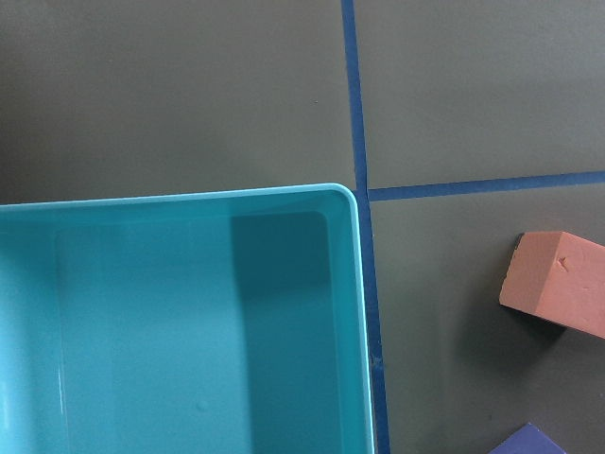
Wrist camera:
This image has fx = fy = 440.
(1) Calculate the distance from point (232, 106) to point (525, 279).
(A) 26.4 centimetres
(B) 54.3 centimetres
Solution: A
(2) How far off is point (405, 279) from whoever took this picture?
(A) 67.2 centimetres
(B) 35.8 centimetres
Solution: B
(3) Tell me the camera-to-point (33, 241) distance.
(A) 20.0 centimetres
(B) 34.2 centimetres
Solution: B
